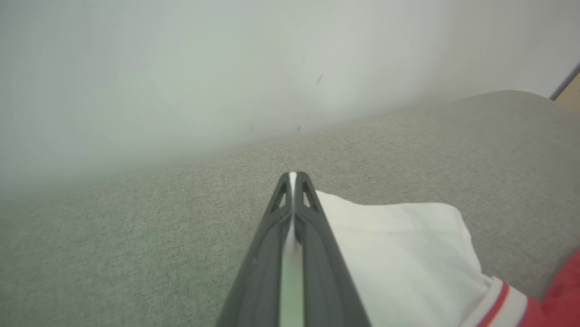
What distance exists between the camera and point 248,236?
158mm

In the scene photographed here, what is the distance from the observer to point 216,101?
1.041 ft

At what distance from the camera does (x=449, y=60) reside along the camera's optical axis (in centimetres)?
46.2

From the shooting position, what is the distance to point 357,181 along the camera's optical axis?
8.38 inches

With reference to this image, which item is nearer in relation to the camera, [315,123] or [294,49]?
[294,49]

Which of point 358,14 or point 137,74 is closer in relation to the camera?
point 137,74

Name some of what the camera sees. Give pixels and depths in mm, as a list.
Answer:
- pale wall (181, 68): 272 mm

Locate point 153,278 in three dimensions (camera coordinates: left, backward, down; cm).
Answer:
(8.1, -13.0, 6.3)

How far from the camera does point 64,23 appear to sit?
20.2cm

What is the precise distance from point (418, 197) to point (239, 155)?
7.10 inches

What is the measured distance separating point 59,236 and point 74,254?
0.025 metres

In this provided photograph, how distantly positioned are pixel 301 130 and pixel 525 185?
1.045 feet

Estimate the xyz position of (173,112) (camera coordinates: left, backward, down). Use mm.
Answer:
(159, -301, -84)

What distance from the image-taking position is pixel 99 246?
144 millimetres

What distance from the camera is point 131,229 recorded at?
0.156m

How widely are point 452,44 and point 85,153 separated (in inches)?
26.47

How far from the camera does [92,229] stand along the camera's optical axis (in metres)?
0.154
